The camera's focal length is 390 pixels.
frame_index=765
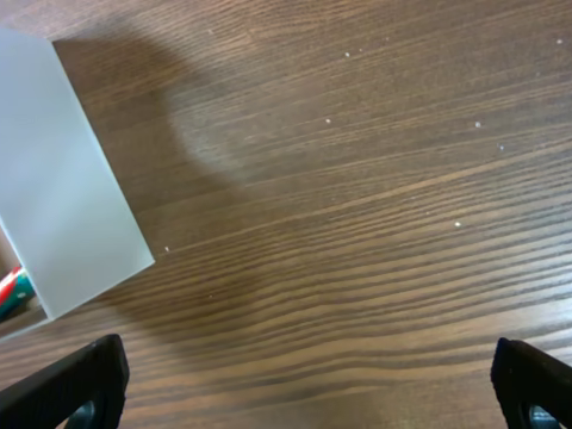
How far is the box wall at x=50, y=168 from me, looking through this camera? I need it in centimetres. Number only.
26.7
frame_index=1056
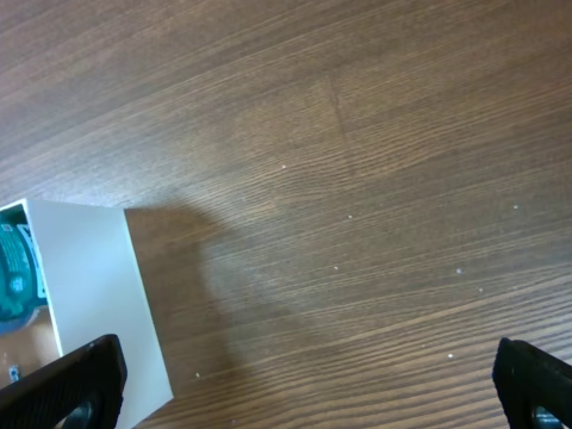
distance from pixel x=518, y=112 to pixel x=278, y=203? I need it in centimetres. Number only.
21.3
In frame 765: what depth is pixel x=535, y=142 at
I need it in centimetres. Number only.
23.8
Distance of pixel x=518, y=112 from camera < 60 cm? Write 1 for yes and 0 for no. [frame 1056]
1
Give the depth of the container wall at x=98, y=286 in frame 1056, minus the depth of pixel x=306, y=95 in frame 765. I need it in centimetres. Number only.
5.9
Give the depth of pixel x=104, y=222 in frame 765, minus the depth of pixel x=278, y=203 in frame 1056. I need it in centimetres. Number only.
-4.9
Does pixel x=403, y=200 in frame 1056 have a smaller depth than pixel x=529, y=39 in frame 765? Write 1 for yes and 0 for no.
0
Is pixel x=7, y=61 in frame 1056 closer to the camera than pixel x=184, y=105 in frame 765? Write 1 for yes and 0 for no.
0
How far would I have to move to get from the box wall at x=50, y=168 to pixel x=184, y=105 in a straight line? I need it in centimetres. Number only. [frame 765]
9.7
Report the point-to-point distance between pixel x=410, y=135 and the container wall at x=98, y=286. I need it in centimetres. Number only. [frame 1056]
28.5
